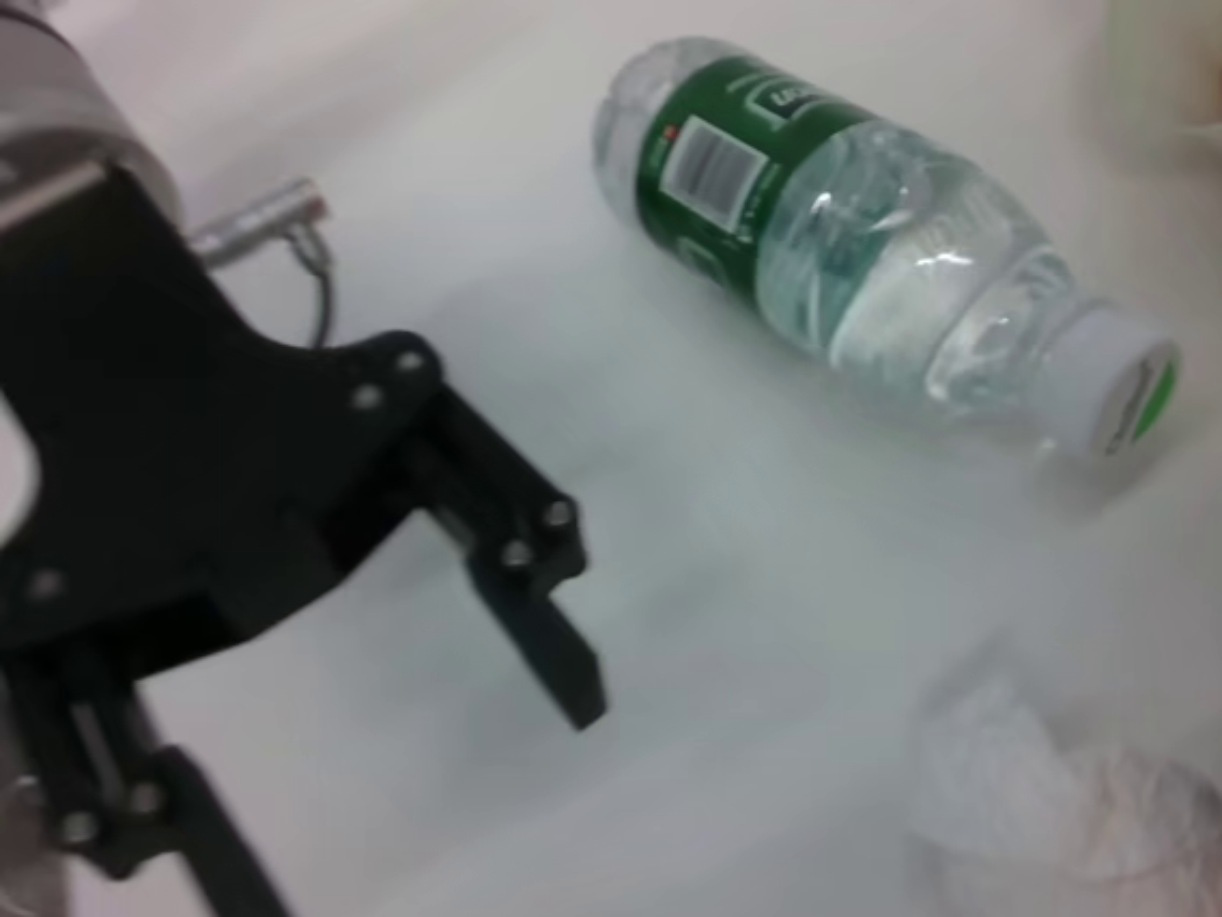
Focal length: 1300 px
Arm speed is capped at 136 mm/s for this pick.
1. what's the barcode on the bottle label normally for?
It's scanned to identify the product, usually at a checkout.
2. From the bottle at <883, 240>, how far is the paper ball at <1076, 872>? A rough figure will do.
Best guess: 6 inches.
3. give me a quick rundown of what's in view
A two-fingered gripper reaches in from the left over a pale surface. A clear plastic bottle with a printed label lies on its side in the upper right, and a crumpled white item sits at the lower right. Part of a blurry container shows at the top right edge.
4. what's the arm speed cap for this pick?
136 mm/s
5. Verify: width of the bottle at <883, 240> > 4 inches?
no
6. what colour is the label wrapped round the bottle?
Dark green
